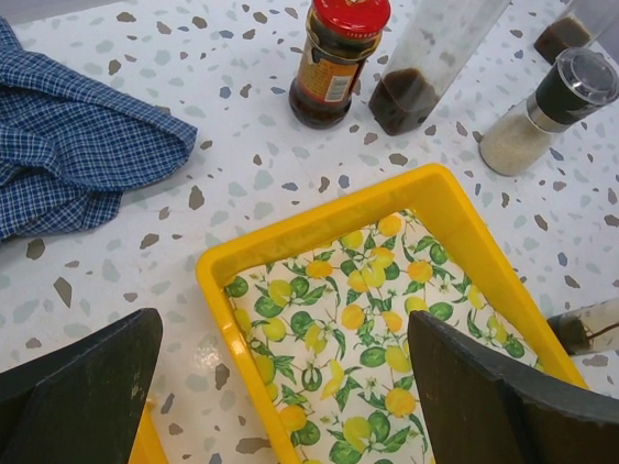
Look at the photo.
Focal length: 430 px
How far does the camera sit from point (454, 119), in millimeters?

509 millimeters.

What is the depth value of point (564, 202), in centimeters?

49.4 centimeters.

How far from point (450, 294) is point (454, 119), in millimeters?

235 millimeters.

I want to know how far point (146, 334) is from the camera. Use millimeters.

131 millimeters.

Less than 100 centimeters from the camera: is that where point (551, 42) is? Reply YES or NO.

YES.

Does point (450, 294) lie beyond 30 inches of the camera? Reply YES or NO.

NO.

